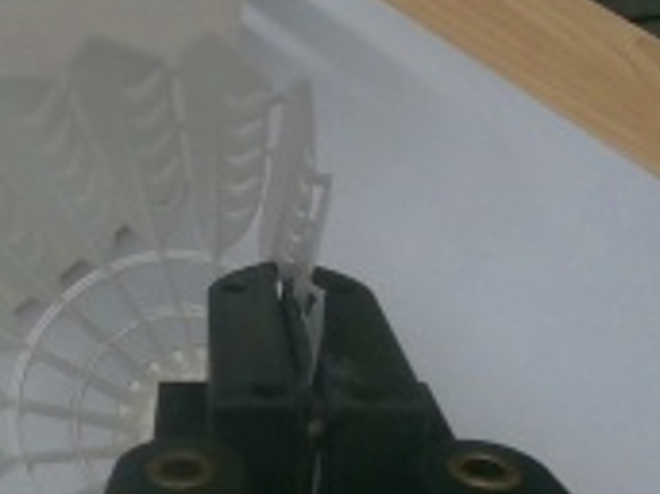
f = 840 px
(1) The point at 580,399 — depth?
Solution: approx. 29.8 centimetres
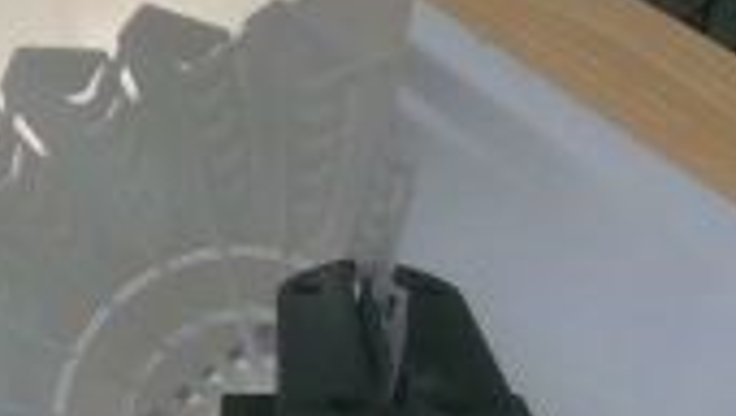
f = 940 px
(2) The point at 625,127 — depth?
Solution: approx. 43.0 centimetres
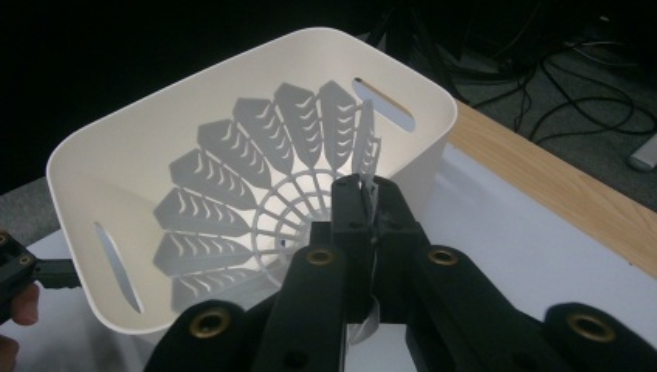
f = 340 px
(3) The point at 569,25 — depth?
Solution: approx. 152.6 centimetres
